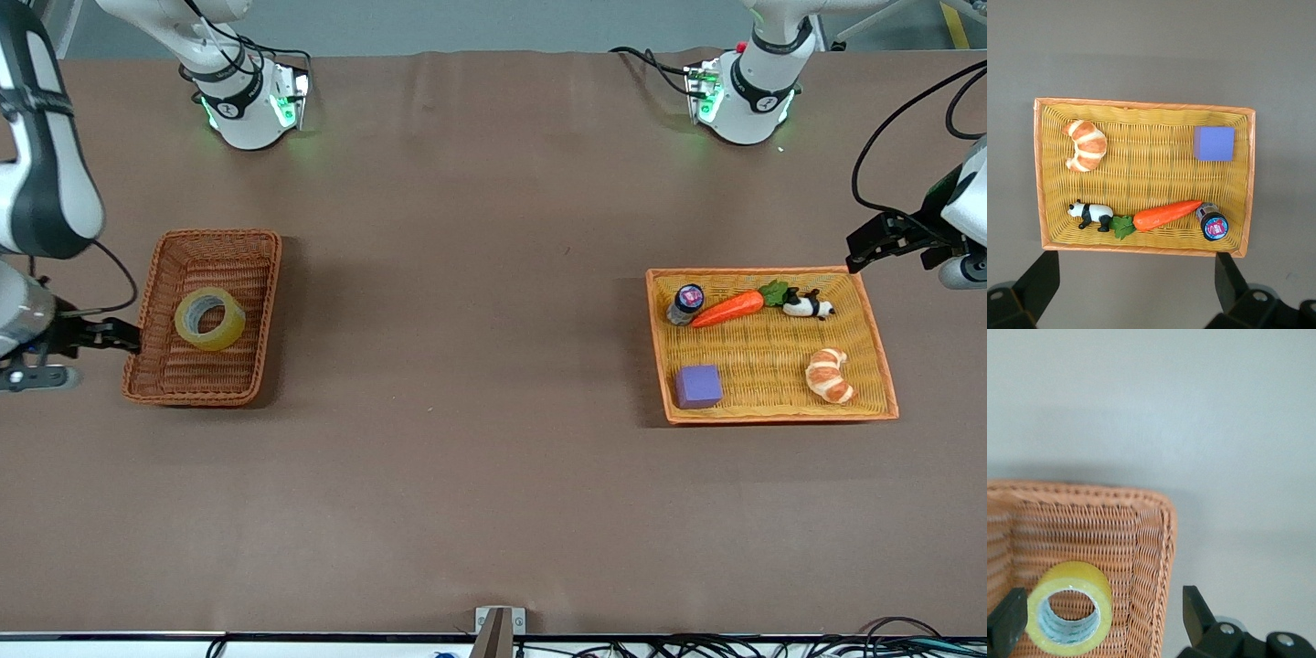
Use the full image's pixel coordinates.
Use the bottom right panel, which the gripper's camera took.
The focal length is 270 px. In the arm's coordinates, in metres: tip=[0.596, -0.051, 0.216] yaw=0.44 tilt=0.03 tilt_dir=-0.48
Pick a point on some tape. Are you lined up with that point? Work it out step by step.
Tape: pixel (1069, 586)
Going straight down, the gripper lands at: (1110, 518)
Gap right in the image ≈ -0.052 m
Gap up in the image ≈ -0.075 m
Image right, in the arm's axes = (cos(yaw), sin(yaw)) = (cos(0.44), sin(0.44)) = (0.905, 0.426)
Image up, in the arm's axes = (-sin(yaw), cos(yaw)) = (-0.426, 0.905)
Move = gap right × image right + gap up × image up = -0.052 × (0.905, 0.426) + (-0.075) × (-0.426, 0.905) = (-0.015, -0.090) m
New position = tip + move = (0.596, -0.051) + (-0.015, -0.090) = (0.581, -0.141) m
Length of the move = √((-0.015)² + (-0.090)²) = 0.091 m
Lined up (within 0.02 m)? 0.091 ≥ 0.02, so no
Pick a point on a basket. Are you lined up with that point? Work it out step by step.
Basket: pixel (1148, 535)
Going straight down, the gripper lands at: (1110, 518)
Gap right in the image ≈ 0.047 m
Gap up in the image ≈ -0.015 m
Image right, in the arm's axes = (cos(yaw), sin(yaw)) = (cos(0.44), sin(0.44)) = (0.905, 0.426)
Image up, in the arm's axes = (-sin(yaw), cos(yaw)) = (-0.426, 0.905)
Move = gap right × image right + gap up × image up = 0.047 × (0.905, 0.426) + (-0.015) × (-0.426, 0.905) = (0.049, 0.006) m
New position = tip + move = (0.596, -0.051) + (0.049, 0.006) = (0.645, -0.045) m
Length of the move = √(0.049² + 0.006²) = 0.049 m
Lined up (within 0.02 m)? 0.049 ≥ 0.02, so no
